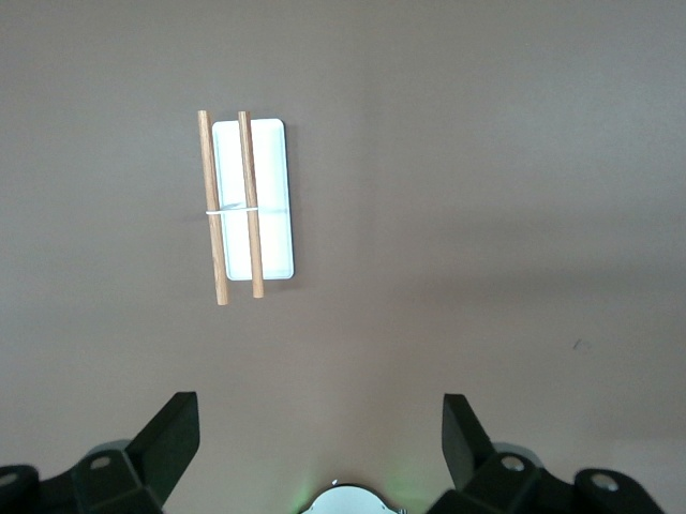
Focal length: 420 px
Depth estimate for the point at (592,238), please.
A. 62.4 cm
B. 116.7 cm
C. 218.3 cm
A
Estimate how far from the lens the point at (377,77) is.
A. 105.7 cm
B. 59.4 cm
B
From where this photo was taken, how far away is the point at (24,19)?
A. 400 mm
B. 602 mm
B
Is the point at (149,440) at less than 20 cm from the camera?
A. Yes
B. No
A
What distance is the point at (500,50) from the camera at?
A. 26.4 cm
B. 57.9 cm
B
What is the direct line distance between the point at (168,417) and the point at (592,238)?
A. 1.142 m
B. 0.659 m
B
